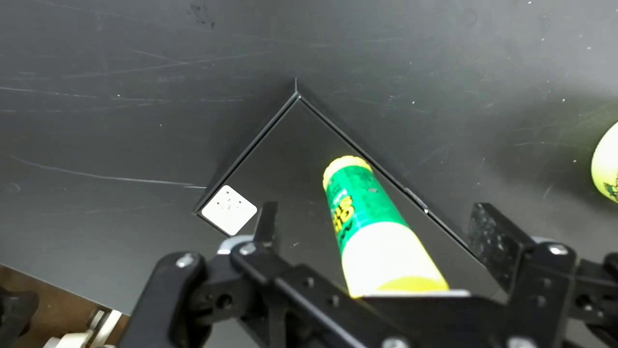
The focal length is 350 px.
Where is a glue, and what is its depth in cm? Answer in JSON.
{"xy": [372, 224], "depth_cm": 13.2}
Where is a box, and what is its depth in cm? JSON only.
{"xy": [300, 140], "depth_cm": 20.5}
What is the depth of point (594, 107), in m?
0.284
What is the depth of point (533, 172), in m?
0.303
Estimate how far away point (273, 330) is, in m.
0.098
